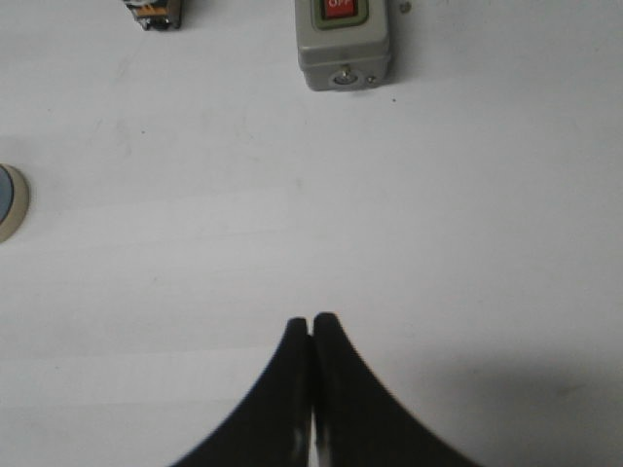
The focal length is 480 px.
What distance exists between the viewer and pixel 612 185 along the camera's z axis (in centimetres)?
29.9

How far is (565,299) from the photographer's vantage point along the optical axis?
0.283m

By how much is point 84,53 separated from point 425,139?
27.1 cm

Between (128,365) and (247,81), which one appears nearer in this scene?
(128,365)

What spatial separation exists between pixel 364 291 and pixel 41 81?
29.7 cm

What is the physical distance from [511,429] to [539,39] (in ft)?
0.833

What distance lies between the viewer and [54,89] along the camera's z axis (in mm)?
372

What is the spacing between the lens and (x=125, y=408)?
0.303 m

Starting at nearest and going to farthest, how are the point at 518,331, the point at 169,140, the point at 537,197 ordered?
the point at 518,331 < the point at 537,197 < the point at 169,140

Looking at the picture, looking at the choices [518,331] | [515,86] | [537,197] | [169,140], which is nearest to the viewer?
[518,331]

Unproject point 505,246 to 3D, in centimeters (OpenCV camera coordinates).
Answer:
(12.1, 1.5, 29.6)

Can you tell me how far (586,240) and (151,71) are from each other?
0.321m

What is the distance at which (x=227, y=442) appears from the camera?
0.066 meters

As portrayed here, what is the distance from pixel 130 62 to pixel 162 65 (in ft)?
0.084

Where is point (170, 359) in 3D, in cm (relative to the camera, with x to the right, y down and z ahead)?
(-8.8, 8.8, 30.7)

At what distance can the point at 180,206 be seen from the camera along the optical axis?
0.334 m

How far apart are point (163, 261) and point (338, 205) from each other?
0.124 m

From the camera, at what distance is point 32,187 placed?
0.352 m

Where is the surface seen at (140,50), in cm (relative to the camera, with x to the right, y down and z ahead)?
(-12.9, -13.3, 37.2)

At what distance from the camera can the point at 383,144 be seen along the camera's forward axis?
0.327 metres

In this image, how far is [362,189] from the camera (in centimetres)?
32.0

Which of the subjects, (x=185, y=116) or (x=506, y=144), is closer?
(x=506, y=144)

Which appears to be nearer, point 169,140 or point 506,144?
point 506,144
